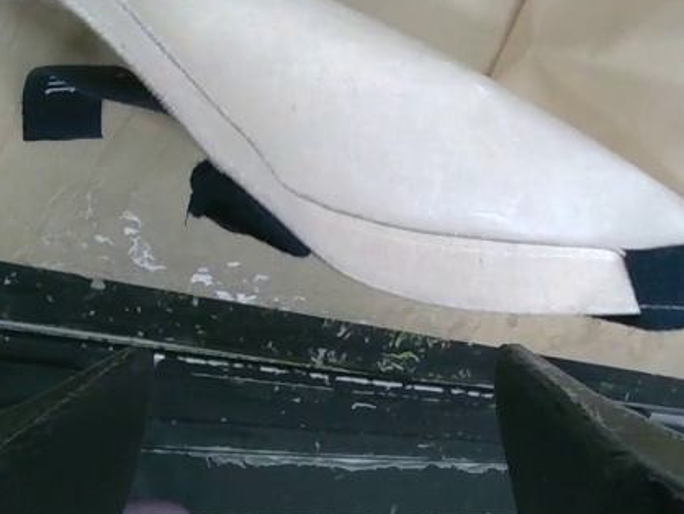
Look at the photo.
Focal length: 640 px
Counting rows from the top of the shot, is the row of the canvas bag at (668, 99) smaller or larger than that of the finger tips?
Smaller.
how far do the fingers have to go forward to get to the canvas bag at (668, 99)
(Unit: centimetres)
18cm.
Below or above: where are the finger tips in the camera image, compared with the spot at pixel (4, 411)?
Above.
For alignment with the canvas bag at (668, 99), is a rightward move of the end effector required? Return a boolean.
True
